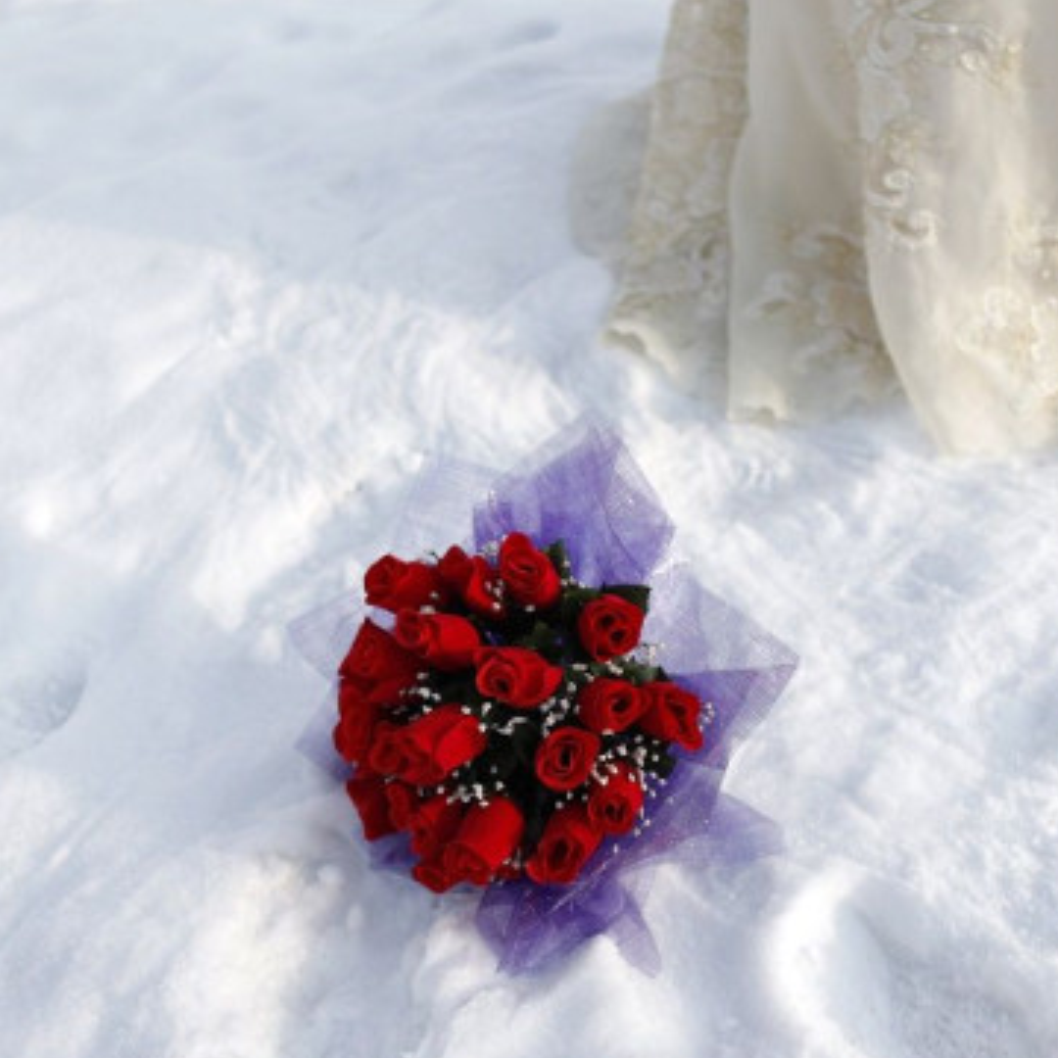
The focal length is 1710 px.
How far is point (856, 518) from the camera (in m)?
1.427
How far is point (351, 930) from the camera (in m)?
1.194
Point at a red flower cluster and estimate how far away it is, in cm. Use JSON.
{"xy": [504, 715], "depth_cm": 113.8}
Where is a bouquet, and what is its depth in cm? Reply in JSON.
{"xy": [545, 706], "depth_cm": 113.8}
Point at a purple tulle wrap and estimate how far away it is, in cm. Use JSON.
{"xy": [674, 636], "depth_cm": 126.8}
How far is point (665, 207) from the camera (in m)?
1.613
